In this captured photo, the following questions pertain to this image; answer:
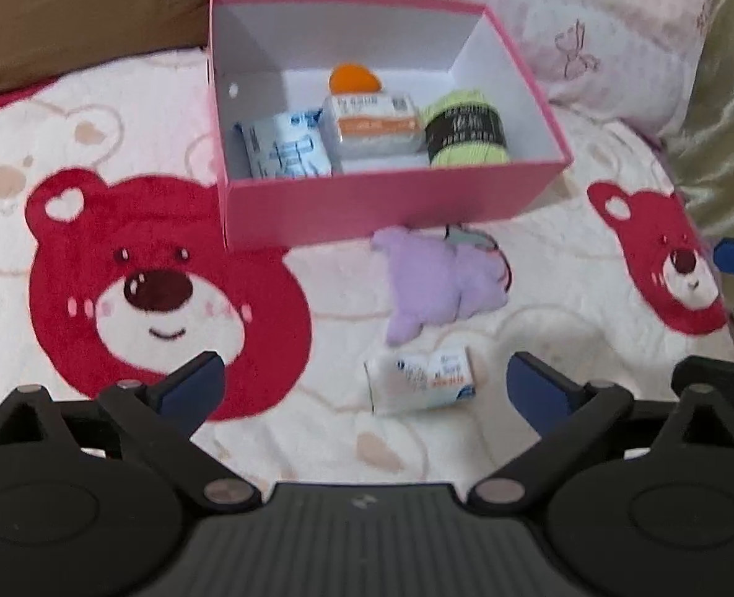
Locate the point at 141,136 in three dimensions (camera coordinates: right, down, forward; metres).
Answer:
(-0.208, -0.144, 0.370)

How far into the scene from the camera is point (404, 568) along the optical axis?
47mm

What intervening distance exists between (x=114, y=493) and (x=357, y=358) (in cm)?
30.4

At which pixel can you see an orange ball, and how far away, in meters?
(353, 77), 0.412 meters

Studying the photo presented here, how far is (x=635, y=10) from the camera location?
0.43 m

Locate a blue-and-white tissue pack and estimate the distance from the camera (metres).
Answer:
[289,152], 0.378 metres

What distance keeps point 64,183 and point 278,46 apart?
0.24 m

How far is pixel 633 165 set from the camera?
0.53 meters

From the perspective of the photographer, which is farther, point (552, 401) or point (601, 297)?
point (601, 297)

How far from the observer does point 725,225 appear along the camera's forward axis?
26.91 inches

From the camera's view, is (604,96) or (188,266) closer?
(188,266)

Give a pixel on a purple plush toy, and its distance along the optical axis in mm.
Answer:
(440, 280), 363 mm

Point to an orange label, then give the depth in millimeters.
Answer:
[370,126], 400 millimeters

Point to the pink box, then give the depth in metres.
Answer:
(388,204), 0.344 metres

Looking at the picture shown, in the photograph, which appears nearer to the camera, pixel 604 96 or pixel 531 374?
pixel 531 374

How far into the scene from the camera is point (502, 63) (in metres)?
0.41

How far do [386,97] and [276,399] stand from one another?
0.29m

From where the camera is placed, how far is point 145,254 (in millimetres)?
337

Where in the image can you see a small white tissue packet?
[420, 379]

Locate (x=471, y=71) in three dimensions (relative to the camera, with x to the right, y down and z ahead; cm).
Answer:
(11.8, -25.0, 46.1)

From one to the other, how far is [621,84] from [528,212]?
9.84 inches

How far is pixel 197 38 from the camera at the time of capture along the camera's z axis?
15.86 inches

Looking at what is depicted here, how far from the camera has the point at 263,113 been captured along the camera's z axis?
41.4 centimetres
